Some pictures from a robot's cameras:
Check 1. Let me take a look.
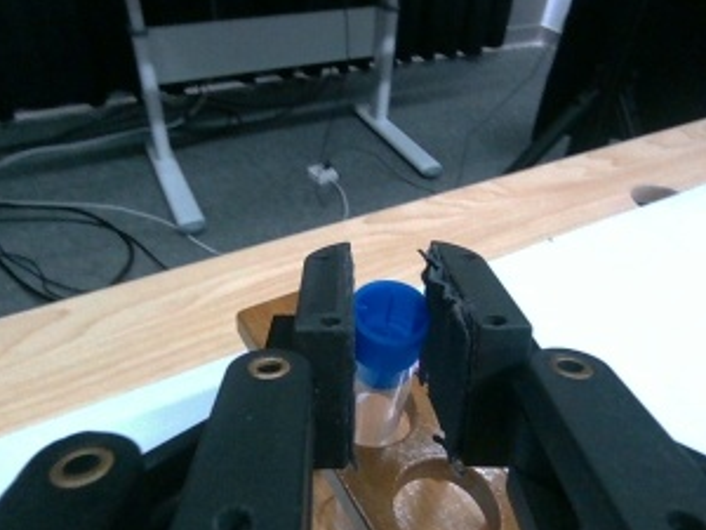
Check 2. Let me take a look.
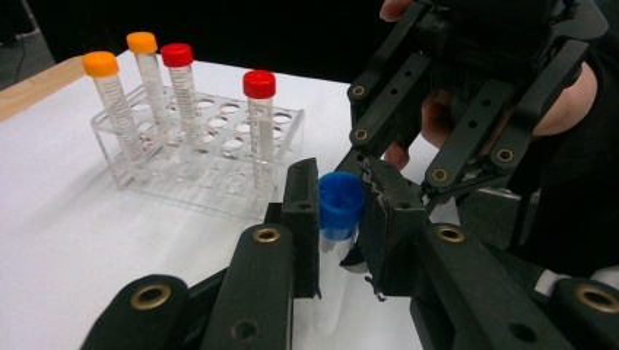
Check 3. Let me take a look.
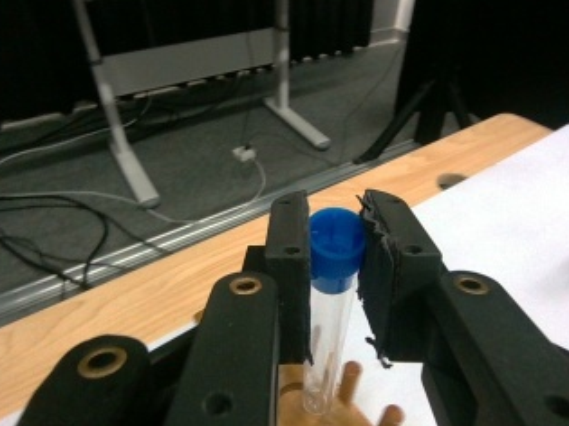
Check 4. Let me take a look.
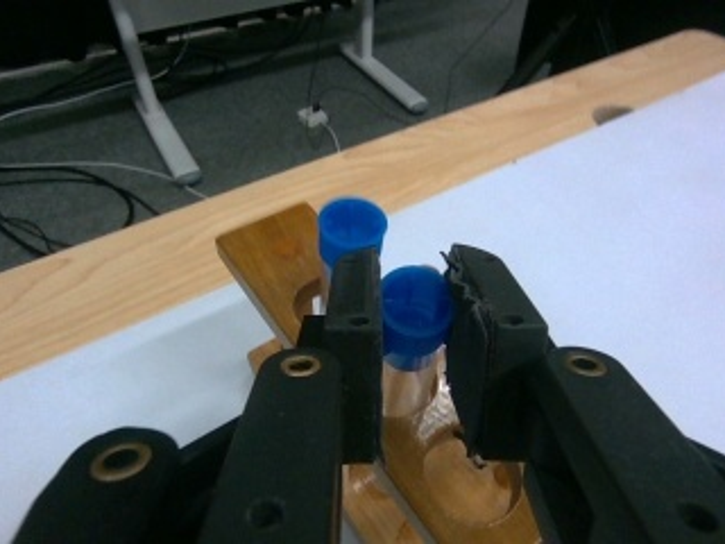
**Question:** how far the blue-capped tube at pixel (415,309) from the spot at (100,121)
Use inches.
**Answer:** Roughly 67.1 inches.

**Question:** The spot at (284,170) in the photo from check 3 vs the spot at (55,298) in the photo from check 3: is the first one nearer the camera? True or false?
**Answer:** False.

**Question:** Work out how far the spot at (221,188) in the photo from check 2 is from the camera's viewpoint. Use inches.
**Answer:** Roughly 10.3 inches.

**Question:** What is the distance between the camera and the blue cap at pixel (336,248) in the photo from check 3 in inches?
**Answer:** Roughly 3.7 inches.

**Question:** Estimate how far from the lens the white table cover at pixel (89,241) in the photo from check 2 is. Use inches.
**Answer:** Roughly 9.8 inches.

